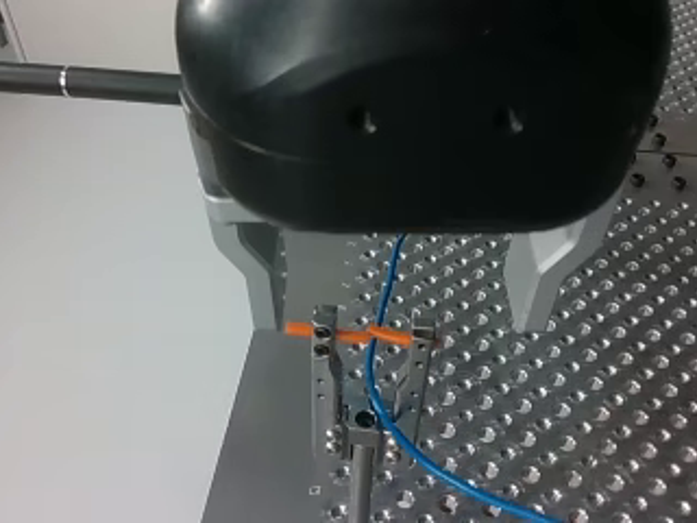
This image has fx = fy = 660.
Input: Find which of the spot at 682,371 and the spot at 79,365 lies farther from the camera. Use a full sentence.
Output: For the spot at 682,371 versus the spot at 79,365, the deeper object is the spot at 79,365.
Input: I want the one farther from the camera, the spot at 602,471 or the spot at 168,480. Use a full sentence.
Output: Out of the spot at 602,471 and the spot at 168,480, the one further from the camera is the spot at 168,480.
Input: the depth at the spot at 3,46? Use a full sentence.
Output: The spot at 3,46 is at a depth of 206.0 centimeters.
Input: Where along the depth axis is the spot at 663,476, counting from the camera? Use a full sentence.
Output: The z-distance from the camera to the spot at 663,476 is 32.1 centimeters.
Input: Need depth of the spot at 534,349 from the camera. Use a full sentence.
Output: The spot at 534,349 has a depth from the camera of 37.8 centimeters.
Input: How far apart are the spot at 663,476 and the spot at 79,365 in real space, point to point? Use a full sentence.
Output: The direct distance between the spot at 663,476 and the spot at 79,365 works out to 92.0 centimeters.
